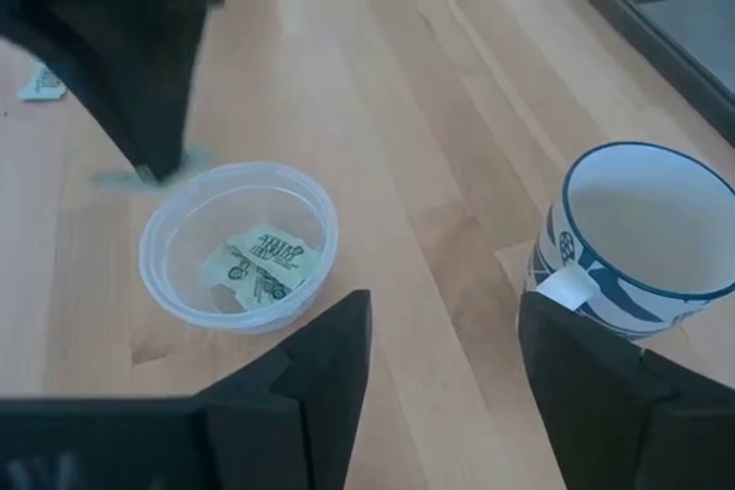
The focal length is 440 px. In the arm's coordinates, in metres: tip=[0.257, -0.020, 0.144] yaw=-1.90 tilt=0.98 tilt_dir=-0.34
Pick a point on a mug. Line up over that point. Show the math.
Mug: pixel (645, 251)
Where the gripper would land: (417, 446)
Gap right in the picture ≈ 0.121 m
Gap up in the picture ≈ 0.088 m
Picture right, in the arm's axes = (cos(yaw), sin(yaw)) = (cos(-1.90), sin(-1.90)) = (-0.323, -0.946)
Picture up, in the arm's axes = (-sin(yaw), cos(yaw)) = (0.946, -0.323)
Move = gap right × picture right + gap up × picture up = 0.121 × (-0.323, -0.946) + 0.088 × (0.946, -0.323) = (0.044, -0.143) m
Goal = tip + move = (0.257, -0.020) + (0.044, -0.143) = (0.301, -0.163) m
Distance to move = √(0.044² + (-0.143)²) = 0.150 m
Already lined up (within 0.02 m)? 0.150 ≥ 0.02, so no
